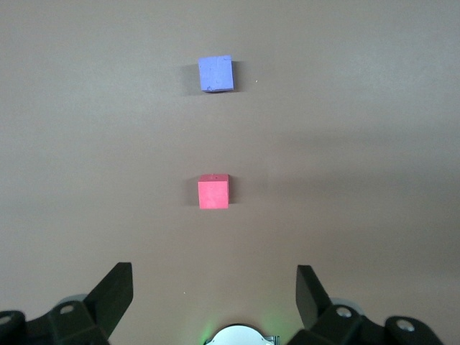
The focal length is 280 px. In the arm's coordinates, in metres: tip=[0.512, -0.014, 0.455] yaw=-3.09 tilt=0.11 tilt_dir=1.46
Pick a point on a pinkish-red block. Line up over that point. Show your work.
Pinkish-red block: at (213, 185)
Spot straight below the gripper: (231, 163)
Offset right in the image: about -0.037 m
Offset up in the image: about -0.036 m
Image right, in the arm's axes = (cos(yaw), sin(yaw)) = (cos(-3.09), sin(-3.09)) = (-0.999, -0.052)
Image up, in the arm's axes = (-sin(yaw), cos(yaw)) = (0.052, -0.999)
Move = offset right * image right + offset up * image up = -0.037 * (-0.999, -0.052) + (-0.036) * (0.052, -0.999) = (0.035, 0.038) m
Goal = tip + move = (0.512, -0.014) + (0.035, 0.038) = (0.547, 0.024) m
Length of the move = sqrt(0.035^2 + 0.038^2) = 0.052 m
Already lined up (within 0.02 m)? 0.052 >= 0.02, so no
